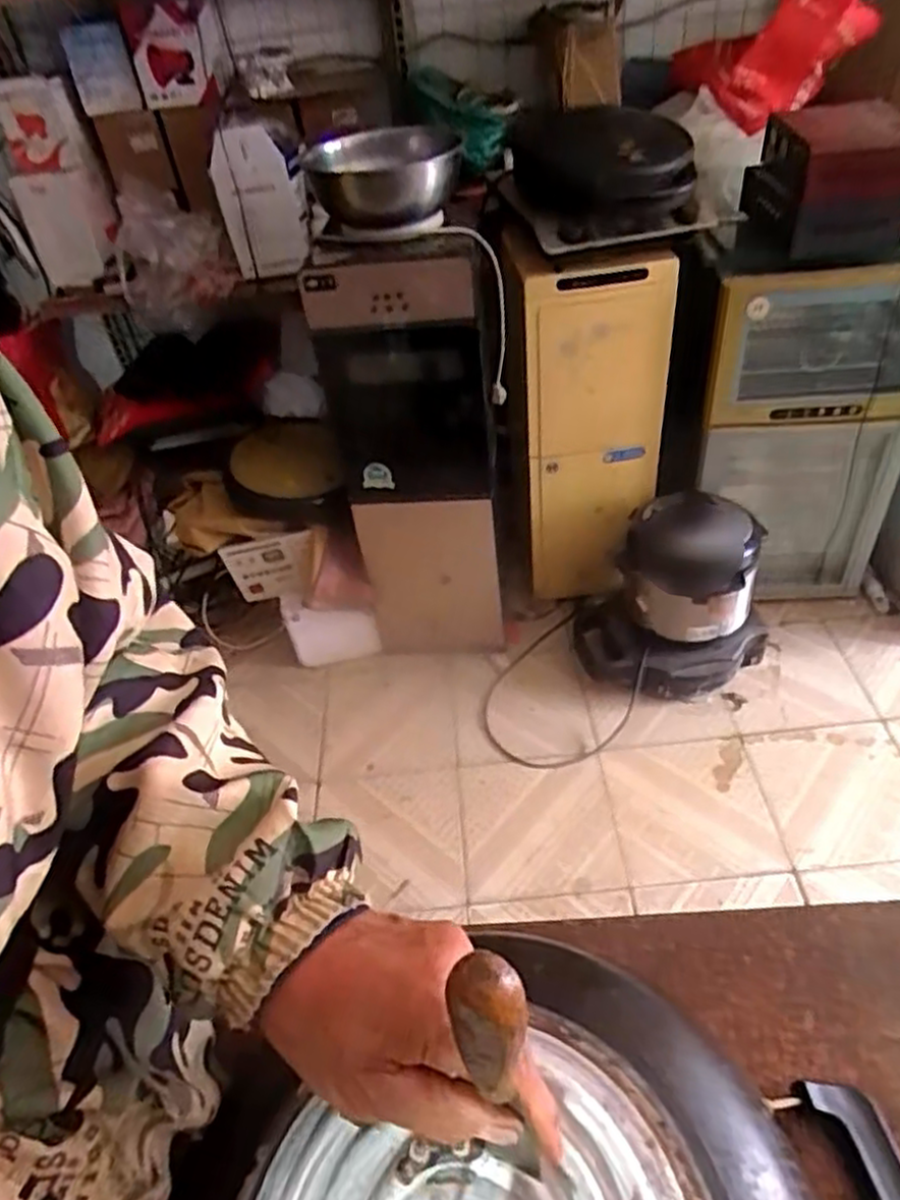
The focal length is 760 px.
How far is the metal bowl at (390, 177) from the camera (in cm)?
121.0
